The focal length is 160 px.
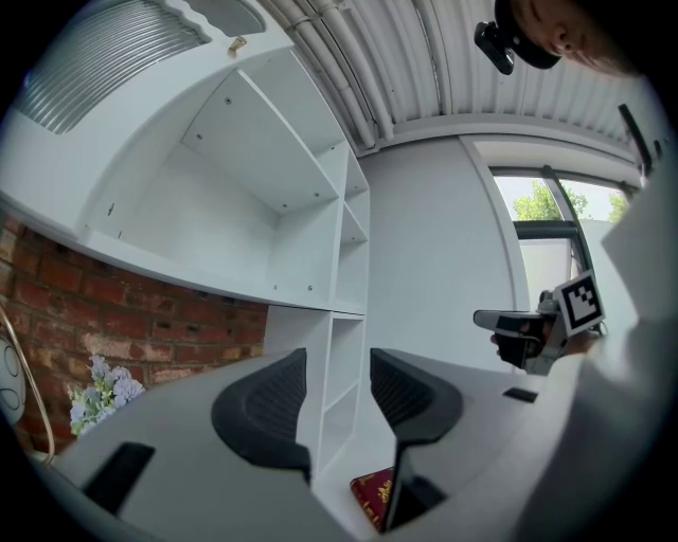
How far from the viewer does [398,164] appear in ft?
3.819

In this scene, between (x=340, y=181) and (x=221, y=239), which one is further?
(x=340, y=181)

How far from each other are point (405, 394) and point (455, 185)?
131.3 cm

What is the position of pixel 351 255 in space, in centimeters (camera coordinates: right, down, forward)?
(5.4, -7.0, 70.4)

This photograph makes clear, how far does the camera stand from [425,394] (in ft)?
0.192

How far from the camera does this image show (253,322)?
505mm

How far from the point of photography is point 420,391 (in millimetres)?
62

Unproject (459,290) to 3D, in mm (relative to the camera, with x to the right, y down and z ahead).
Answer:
(645, 104, 738)

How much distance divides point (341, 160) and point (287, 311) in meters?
0.540

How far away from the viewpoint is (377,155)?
1307 mm

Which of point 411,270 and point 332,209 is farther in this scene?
point 411,270

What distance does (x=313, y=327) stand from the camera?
386 mm

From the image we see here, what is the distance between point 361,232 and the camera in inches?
25.09

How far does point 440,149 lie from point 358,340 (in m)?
1.575

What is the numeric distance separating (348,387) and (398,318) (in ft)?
1.663

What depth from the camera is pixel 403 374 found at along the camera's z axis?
0.077 metres

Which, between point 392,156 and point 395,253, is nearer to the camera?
point 395,253
